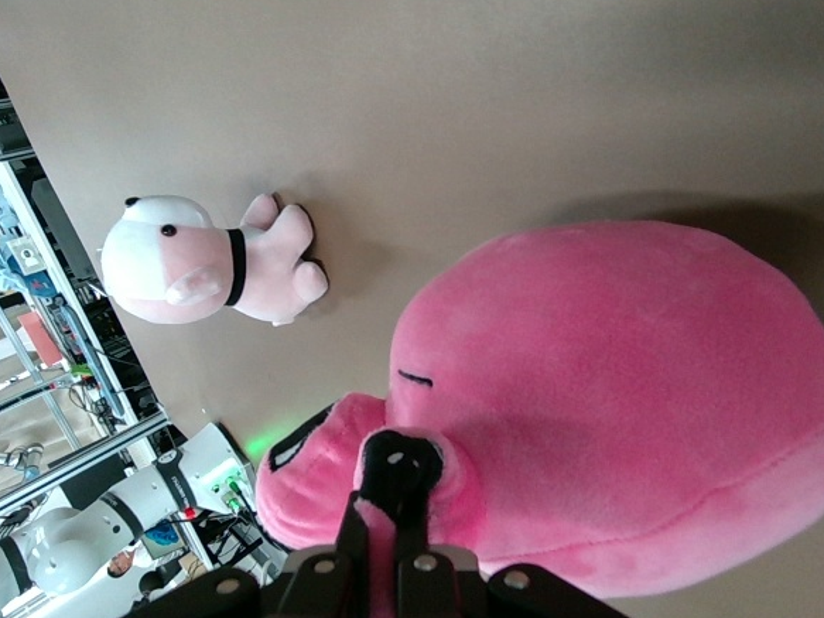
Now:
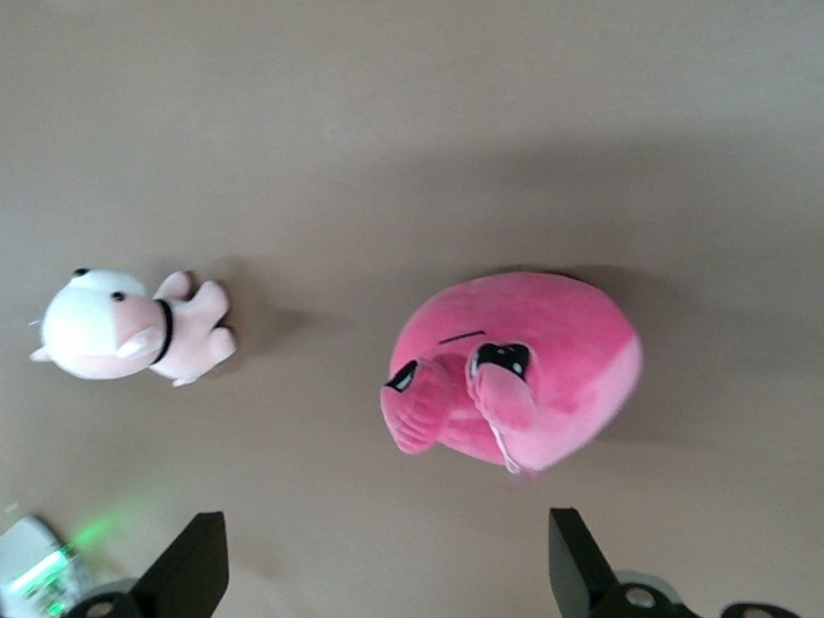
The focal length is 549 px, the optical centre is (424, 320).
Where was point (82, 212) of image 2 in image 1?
[185, 129]
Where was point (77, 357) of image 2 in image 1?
[132, 300]
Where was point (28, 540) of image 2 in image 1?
[213, 444]
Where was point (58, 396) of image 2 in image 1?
[209, 320]
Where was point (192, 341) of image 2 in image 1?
[271, 280]
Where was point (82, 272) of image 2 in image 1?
[133, 202]
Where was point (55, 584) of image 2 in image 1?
[235, 484]
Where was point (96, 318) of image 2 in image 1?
[144, 257]
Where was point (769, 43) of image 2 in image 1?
out of view
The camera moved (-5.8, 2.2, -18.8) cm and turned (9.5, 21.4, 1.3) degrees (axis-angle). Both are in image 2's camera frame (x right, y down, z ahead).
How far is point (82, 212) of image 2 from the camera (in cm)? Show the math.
In image 1: (185, 129)
Lens distortion: small
Without the rotation = (185, 129) rotated by (-9.5, -21.4, -1.3) degrees = (-106, 198)
Shift in x = -106 - 82 = -188 px
Pixels from centre = -106 - 424 = -530 px
Depth = (focal length * move right - pixels from centre * move ahead) / shift = (549 * (-5.8) - (-530) * (-18.8)) / (-188) = (-3184.2 - 9964) / (-188) = -13148.2 / (-188) = 69.9 cm
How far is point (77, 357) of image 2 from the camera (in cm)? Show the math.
In image 1: (132, 300)
Lens distortion: small
Without the rotation = (132, 300) rotated by (-9.5, -21.4, -1.3) degrees = (-222, 414)
Shift in x = -222 - 77 = -299 px
Pixels from centre = -222 - 424 = -646 px
Depth = (focal length * move right - pixels from centre * move ahead) / shift = (549 * (-5.8) - (-646) * (-18.8)) / (-299) = (-3184.2 - 12144.8) / (-299) = -15329 / (-299) = 51.3 cm
